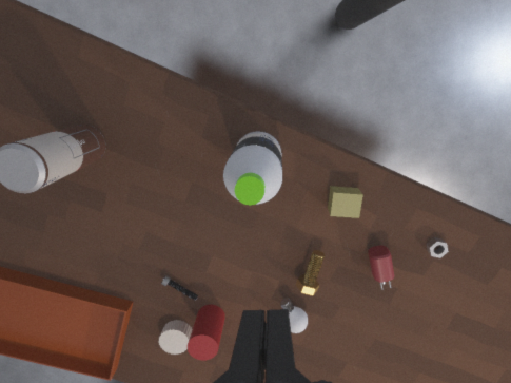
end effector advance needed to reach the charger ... 300 mm
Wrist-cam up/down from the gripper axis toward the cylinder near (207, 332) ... Down
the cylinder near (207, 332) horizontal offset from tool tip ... 101 mm left
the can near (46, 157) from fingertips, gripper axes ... 237 mm left, 28 mm up and 209 mm forward
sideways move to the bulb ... 29 mm right
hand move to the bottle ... 21 mm left, 16 mm up and 204 mm forward
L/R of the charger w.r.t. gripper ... Right
